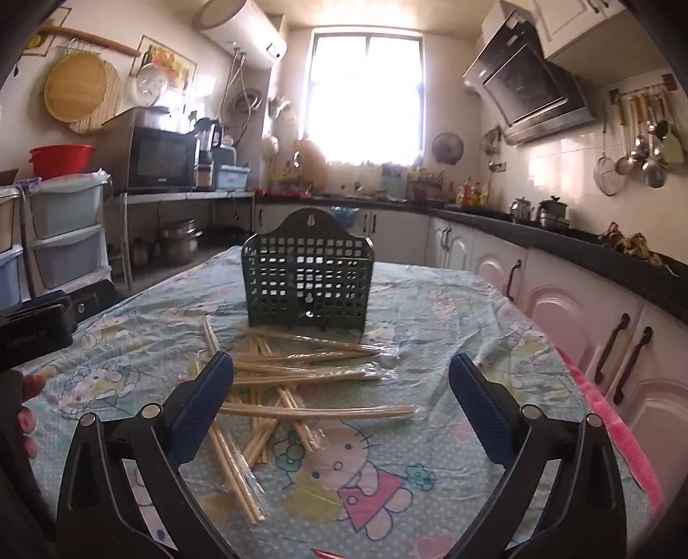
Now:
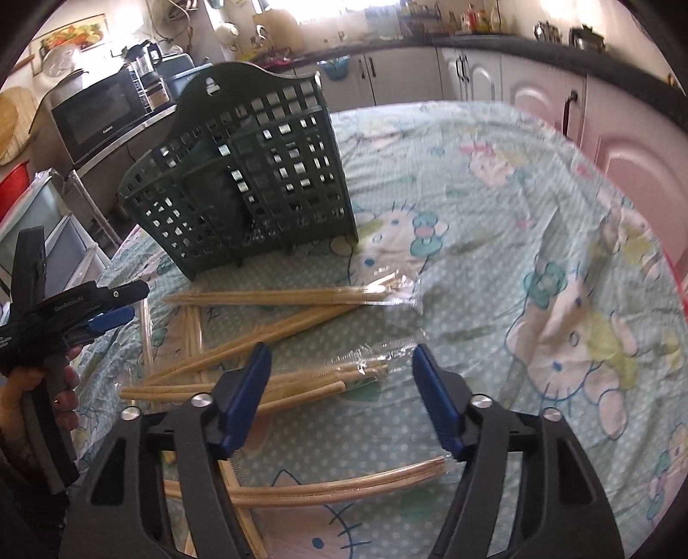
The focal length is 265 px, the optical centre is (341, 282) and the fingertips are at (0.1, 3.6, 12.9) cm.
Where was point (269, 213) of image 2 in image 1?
[324, 303]
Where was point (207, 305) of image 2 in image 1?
[272, 339]
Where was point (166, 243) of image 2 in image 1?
[251, 297]
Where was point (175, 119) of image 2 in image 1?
[278, 226]
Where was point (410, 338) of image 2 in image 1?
[391, 368]
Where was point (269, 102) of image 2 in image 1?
[337, 244]
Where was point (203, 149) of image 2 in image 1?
[293, 254]
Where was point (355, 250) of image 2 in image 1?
[363, 335]
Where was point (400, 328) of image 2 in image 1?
[387, 365]
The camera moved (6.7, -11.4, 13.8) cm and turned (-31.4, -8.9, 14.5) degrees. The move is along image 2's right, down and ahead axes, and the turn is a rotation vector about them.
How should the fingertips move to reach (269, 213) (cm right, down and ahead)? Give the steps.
Match in image 1: (324, 303)
Lens distortion: small
Without the rotation = (324, 303) rotated by (31.4, 8.9, -14.5) degrees = (353, 148)
Disparity in x = 353 - 269 = 84 px
Pixels from centre = 353 - 341 = 12 px
Depth = (focal length * move right - pixels from centre * move ahead) / disparity = (265 * 6.7 - 12 * 13.8) / 84 = (1775.5 - 165.6) / 84 = 1609.9 / 84 = 19.2 cm
Right of the camera ~ -5.5 cm
Down from the camera ~ -5.3 cm
From the fingertips = (right, down, depth) - fingertips = (-5.5, -5.3, 19.2) - (0.1, 3.6, 12.9) = (-5.6, -8.9, 6.3) cm
Between the fingers? no
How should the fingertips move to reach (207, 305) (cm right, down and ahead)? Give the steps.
Match in image 1: (272, 339)
Lens distortion: too large to triangulate
Depth by eye ~ 19.4 cm
Right of the camera ~ -10.9 cm
Down from the camera ~ 1.8 cm
From the fingertips = (right, down, depth) - fingertips = (-10.9, 1.8, 19.4) - (0.1, 3.6, 12.9) = (-11.0, -1.8, 6.5) cm
Between the fingers? no
